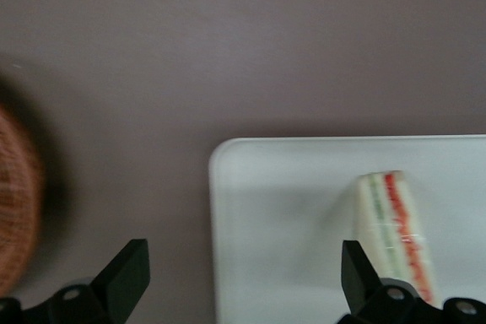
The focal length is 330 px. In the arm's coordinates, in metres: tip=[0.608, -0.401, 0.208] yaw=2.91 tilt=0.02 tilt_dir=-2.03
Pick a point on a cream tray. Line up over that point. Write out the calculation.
Cream tray: pixel (278, 211)
Spot straight below the gripper: (259, 161)
Error right in the picture ~ 0.021 m
Error up in the picture ~ -0.059 m
Picture right, in the arm's axes = (cos(yaw), sin(yaw)) = (cos(2.91), sin(2.91)) = (-0.973, 0.230)
Picture up, in the arm's axes = (-sin(yaw), cos(yaw)) = (-0.230, -0.973)
Move = error right * picture right + error up * picture up = 0.021 * (-0.973, 0.230) + (-0.059) * (-0.230, -0.973) = (-0.007, 0.062) m
Goal = tip + move = (0.608, -0.401) + (-0.007, 0.062) = (0.601, -0.339) m
Distance to move = sqrt((-0.007)**2 + 0.062**2) = 0.062 m
Lined up before moving (within 0.02 m)? 0.062 >= 0.02, so no
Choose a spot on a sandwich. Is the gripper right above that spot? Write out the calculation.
Sandwich: pixel (400, 233)
Spot straight below the gripper: (259, 161)
Error right in the picture ~ 0.129 m
Error up in the picture ~ -0.053 m
Picture right, in the arm's axes = (cos(yaw), sin(yaw)) = (cos(2.91), sin(2.91)) = (-0.973, 0.230)
Picture up, in the arm's axes = (-sin(yaw), cos(yaw)) = (-0.230, -0.973)
Move = error right * picture right + error up * picture up = 0.129 * (-0.973, 0.230) + (-0.053) * (-0.230, -0.973) = (-0.113, 0.081) m
Goal = tip + move = (0.608, -0.401) + (-0.113, 0.081) = (0.495, -0.320) m
Distance to move = sqrt((-0.113)**2 + 0.081**2) = 0.139 m
Lined up (within 0.02 m)? 0.139 >= 0.02, so no
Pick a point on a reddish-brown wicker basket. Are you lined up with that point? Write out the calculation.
Reddish-brown wicker basket: pixel (16, 211)
Spot straight below the gripper: (259, 161)
Error right in the picture ~ -0.263 m
Error up in the picture ~ -0.050 m
Picture right, in the arm's axes = (cos(yaw), sin(yaw)) = (cos(2.91), sin(2.91)) = (-0.973, 0.230)
Picture up, in the arm's axes = (-sin(yaw), cos(yaw)) = (-0.230, -0.973)
Move = error right * picture right + error up * picture up = -0.263 * (-0.973, 0.230) + (-0.050) * (-0.230, -0.973) = (0.267, -0.012) m
Goal = tip + move = (0.608, -0.401) + (0.267, -0.012) = (0.875, -0.413) m
Distance to move = sqrt(0.267**2 + (-0.012)**2) = 0.267 m
Lined up (within 0.02 m)? 0.267 >= 0.02, so no
